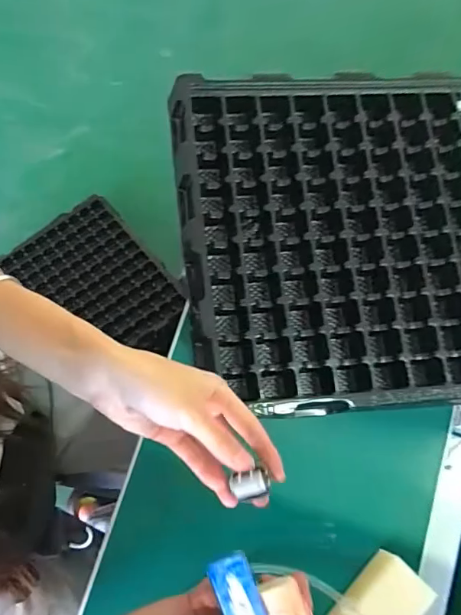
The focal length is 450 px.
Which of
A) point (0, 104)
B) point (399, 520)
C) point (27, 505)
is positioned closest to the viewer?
point (27, 505)

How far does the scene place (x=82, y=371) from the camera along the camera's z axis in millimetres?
283

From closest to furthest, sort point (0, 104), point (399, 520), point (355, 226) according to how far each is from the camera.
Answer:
point (399, 520), point (355, 226), point (0, 104)

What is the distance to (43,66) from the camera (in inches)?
52.08

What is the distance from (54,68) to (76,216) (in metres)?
0.548

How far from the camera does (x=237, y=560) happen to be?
0.261 m

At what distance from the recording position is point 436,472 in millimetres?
493

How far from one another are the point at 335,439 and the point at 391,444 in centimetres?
5.5

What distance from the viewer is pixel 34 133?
1.278 metres

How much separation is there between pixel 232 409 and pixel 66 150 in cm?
115.5

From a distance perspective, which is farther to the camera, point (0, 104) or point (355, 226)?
point (0, 104)

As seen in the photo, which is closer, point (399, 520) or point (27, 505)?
point (27, 505)

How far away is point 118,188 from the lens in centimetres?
123.9

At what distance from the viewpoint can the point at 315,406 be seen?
44.6cm

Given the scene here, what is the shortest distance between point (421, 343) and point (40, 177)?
1.097 meters

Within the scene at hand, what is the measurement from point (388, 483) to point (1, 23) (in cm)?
157.6

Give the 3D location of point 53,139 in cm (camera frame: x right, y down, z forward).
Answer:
(-53.0, -47.8, 127.0)

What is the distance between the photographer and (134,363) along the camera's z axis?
285 mm

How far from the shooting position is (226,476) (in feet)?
1.001

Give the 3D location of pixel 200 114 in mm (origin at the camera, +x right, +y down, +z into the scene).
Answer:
(-44, -205, 516)

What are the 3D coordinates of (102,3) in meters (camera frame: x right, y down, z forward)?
(-0.410, -0.898, 1.390)

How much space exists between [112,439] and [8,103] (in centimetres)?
122.4

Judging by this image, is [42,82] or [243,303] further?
[42,82]
